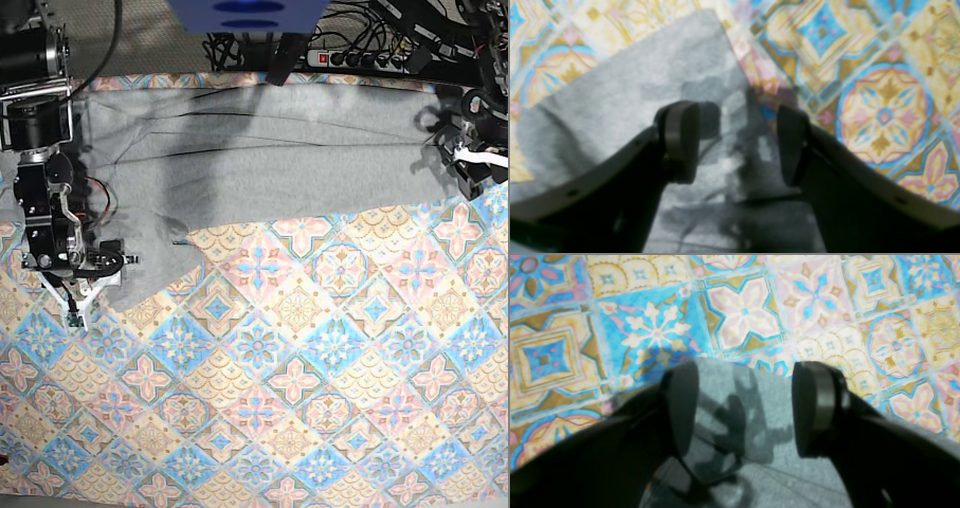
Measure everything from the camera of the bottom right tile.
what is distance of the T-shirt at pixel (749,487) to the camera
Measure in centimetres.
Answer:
It's about 20.6 cm away.
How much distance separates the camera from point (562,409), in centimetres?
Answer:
Close to 19.4 cm.
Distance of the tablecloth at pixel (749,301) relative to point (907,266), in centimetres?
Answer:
It comes to 23.2 cm.
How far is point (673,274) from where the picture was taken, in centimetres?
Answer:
23.0 cm or so.
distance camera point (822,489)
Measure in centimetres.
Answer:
It's 21.2 cm away.
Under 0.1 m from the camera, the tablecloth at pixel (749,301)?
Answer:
No
